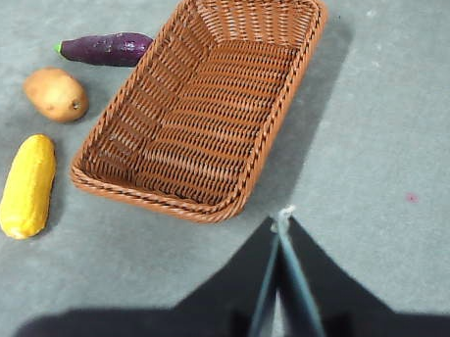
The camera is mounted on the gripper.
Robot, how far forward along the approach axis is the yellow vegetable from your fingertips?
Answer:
12 inches.
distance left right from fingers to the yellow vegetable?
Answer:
Left: 11 inches.
